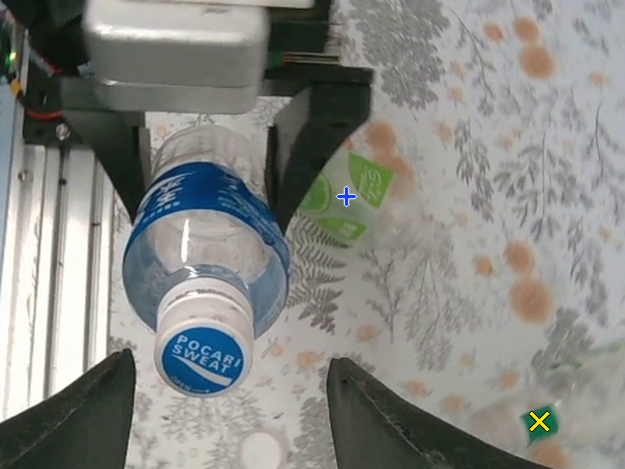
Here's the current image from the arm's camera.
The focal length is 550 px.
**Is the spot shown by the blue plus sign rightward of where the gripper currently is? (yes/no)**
yes

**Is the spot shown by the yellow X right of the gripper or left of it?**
right

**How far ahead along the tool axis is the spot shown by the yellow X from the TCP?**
0.123 metres

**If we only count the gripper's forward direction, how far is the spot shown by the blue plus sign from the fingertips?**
0.268 metres

